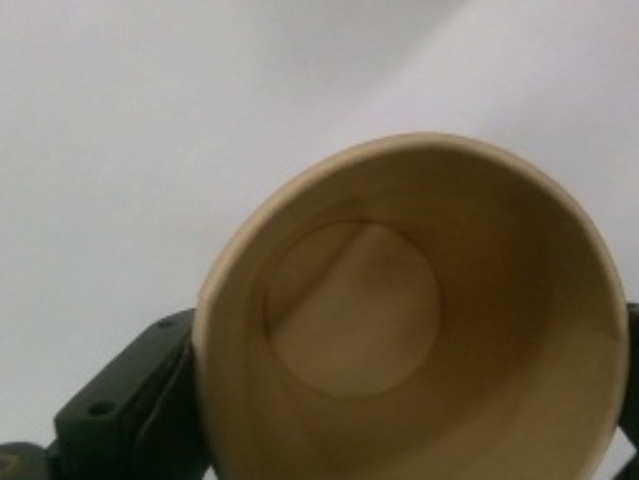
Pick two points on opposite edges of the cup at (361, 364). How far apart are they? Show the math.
Real size ≈ 6.5 cm
Opposite edges: (197, 378), (628, 343)
Size in pixels = √((628 - 197)² + (378 - 343)²) = 432 px
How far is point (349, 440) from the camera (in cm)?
12.8
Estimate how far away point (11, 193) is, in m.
0.21
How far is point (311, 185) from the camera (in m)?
0.07
